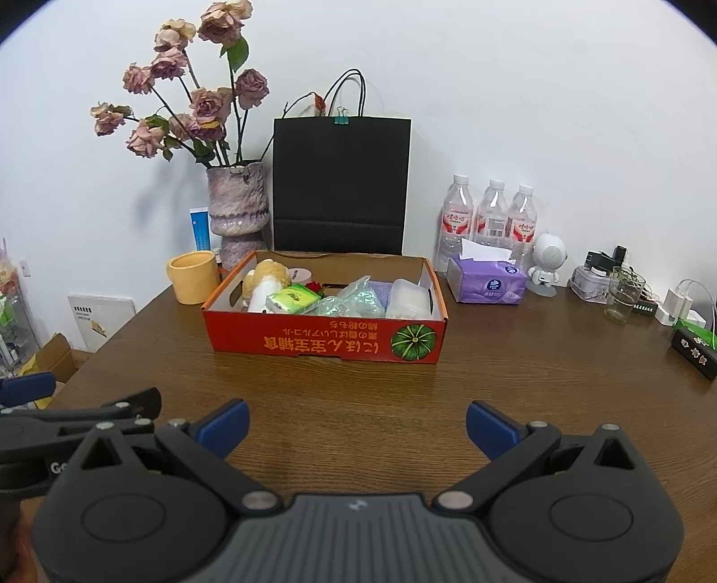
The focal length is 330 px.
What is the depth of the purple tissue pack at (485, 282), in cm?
62.1
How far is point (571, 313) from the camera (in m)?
0.593
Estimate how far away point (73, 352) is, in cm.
107.3
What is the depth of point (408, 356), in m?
0.442
